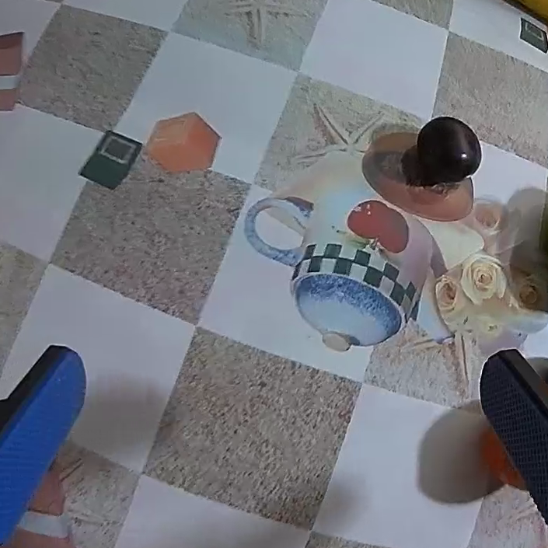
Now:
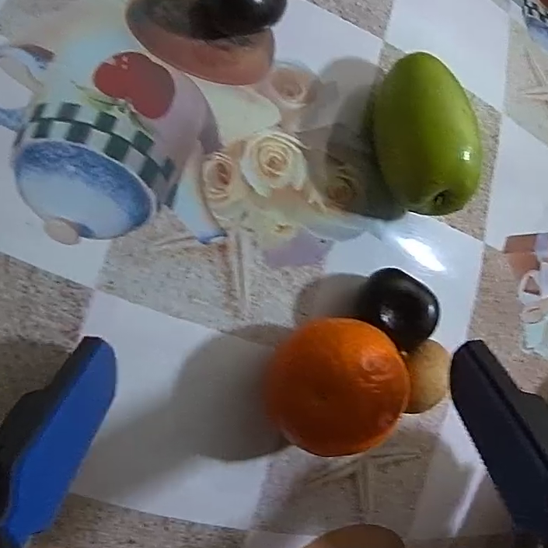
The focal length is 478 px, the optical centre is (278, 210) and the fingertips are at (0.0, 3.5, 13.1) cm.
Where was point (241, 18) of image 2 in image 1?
[452, 170]
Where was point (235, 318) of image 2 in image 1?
[461, 396]
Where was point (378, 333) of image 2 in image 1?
out of view
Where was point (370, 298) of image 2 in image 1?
out of view
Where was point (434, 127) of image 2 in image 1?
out of view
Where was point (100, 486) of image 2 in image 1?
[357, 530]
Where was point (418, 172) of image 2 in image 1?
out of view
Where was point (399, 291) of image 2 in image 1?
out of view
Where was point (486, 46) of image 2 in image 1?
out of view
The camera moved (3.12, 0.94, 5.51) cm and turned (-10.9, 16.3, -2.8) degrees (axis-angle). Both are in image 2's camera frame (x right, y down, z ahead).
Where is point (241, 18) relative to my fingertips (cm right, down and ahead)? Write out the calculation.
In image 1: (452, 170)
Lens distortion: too large to triangulate
Depth by eye ≈ 14.2 cm
Right of the camera ≈ -1.2 cm
Down from the camera ≈ -6.1 cm
Offset = (right, down, depth) - fingertips = (-1.2, -6.1, 14.2) - (0.0, 3.5, 13.1) = (-1.2, -9.6, 1.1) cm
Between the fingers? no
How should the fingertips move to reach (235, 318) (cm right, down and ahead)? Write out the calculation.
In image 1: (461, 396)
Lens distortion: too large to triangulate
Depth by eye ≈ 14.2 cm
Right of the camera = (x - centre x) · depth / focal length = (235 - 278) · 14.2 / 478 = -1.3 cm
Down from the camera = (y - centre y) · depth / focal length = (318 - 210) · 14.2 / 478 = 3.2 cm
Offset = (right, down, depth) - fingertips = (-1.3, 3.2, 14.2) - (0.0, 3.5, 13.1) = (-1.3, -0.3, 1.1) cm
Between the fingers? maybe
